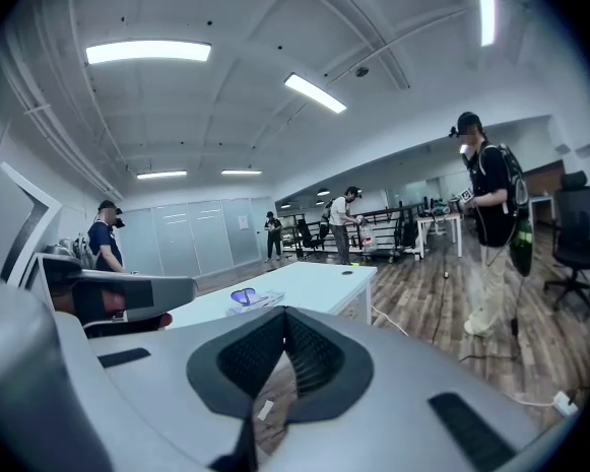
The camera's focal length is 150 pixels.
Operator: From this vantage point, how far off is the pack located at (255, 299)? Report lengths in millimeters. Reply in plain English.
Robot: The estimated depth of the pack located at (255, 299) from the camera is 528 mm.
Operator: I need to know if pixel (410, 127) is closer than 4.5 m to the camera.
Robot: yes
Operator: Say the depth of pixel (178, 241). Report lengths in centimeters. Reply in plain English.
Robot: Seen from the camera, pixel (178, 241) lies at a depth of 374.1 cm.
